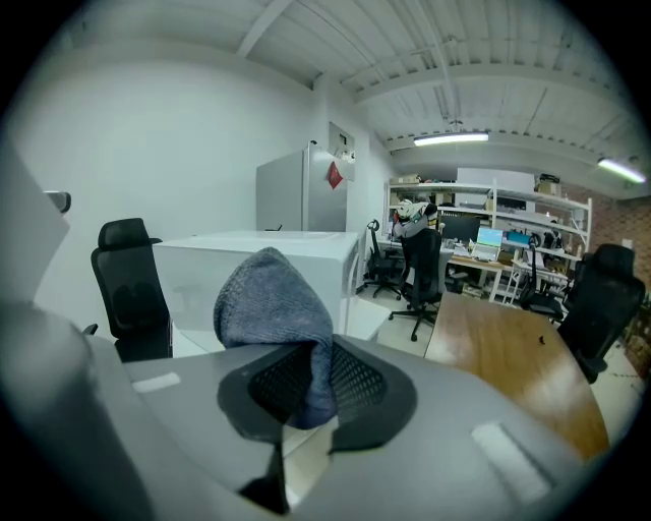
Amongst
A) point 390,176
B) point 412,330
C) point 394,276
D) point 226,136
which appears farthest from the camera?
point 390,176

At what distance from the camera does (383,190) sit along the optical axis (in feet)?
9.387

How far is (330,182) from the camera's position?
0.971 metres

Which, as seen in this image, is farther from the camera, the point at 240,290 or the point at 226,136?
the point at 226,136

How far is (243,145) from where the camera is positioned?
39.75 inches

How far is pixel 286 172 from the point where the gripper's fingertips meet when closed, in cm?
102.0

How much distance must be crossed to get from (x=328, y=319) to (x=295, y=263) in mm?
69

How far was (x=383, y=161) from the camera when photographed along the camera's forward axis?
2.741 metres

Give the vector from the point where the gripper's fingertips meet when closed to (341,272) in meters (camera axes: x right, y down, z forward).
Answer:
(0.022, -0.041, 0.035)

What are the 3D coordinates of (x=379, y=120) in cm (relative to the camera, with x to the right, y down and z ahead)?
(96.6, -242.5, 207.1)

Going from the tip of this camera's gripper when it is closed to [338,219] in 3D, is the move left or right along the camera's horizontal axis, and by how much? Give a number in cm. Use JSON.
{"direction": "right", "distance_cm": 10.8}

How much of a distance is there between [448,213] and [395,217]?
1.790 metres

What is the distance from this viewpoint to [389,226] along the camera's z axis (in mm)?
2931

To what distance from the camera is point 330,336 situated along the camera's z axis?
3.72 inches

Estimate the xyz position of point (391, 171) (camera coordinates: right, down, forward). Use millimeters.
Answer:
(1497, -1976, 3050)

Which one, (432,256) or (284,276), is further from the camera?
(432,256)

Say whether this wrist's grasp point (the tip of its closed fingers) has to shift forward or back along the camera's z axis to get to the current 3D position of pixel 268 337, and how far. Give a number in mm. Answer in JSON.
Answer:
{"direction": "back", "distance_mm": 23}

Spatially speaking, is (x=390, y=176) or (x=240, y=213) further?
(x=390, y=176)

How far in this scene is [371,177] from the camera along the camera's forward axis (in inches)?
94.58

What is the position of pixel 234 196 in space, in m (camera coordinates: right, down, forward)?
(-0.717, -0.492, 1.073)

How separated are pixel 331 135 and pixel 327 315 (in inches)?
72.84

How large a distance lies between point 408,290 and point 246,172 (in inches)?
71.02

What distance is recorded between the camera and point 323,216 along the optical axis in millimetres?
981

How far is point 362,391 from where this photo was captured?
0.068 metres

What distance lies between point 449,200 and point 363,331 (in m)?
3.308

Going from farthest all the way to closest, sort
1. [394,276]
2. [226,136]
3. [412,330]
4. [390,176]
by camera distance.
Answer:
[390,176] > [394,276] > [412,330] > [226,136]

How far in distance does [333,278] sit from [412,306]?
2.130 m
